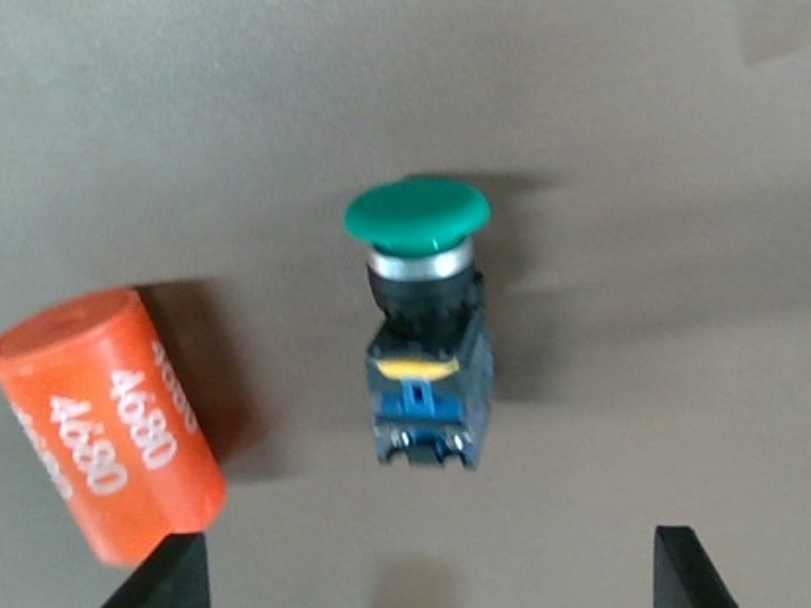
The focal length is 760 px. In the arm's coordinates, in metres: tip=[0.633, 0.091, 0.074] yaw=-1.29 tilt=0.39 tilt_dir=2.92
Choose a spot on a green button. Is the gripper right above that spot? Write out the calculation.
Green button: at (413, 217)
Going straight down, the gripper lands at: (489, 383)
Gap right in the picture: about -0.017 m
Gap up in the picture: about 0.055 m
Picture right, in the arm's axes = (cos(yaw), sin(yaw)) = (cos(-1.29), sin(-1.29)) = (0.277, -0.961)
Picture up, in the arm's axes = (-sin(yaw), cos(yaw)) = (0.961, 0.277)
Move = gap right * picture right + gap up * picture up = -0.017 * (0.277, -0.961) + 0.055 * (0.961, 0.277) = (0.048, 0.032) m
Target = tip + move = (0.633, 0.091) + (0.048, 0.032) = (0.681, 0.123) m
Distance to move = sqrt(0.048^2 + 0.032^2) = 0.058 m
Lined up (within 0.02 m)? 0.058 >= 0.02, so no
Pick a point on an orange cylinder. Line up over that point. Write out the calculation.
Orange cylinder: at (83, 370)
Going straight down, the gripper lands at: (489, 383)
Gap right in the picture: about -0.121 m
Gap up in the picture: about 0.004 m
Picture right, in the arm's axes = (cos(yaw), sin(yaw)) = (cos(-1.29), sin(-1.29)) = (0.277, -0.961)
Picture up, in the arm's axes = (-sin(yaw), cos(yaw)) = (0.961, 0.277)
Move = gap right * picture right + gap up * picture up = -0.121 * (0.277, -0.961) + 0.004 * (0.961, 0.277) = (-0.030, 0.117) m
Target = tip + move = (0.633, 0.091) + (-0.030, 0.117) = (0.603, 0.208) m
Distance to move = sqrt((-0.030)^2 + 0.117^2) = 0.121 m
Lined up before the move (within 0.02 m)? 0.121 >= 0.02, so no
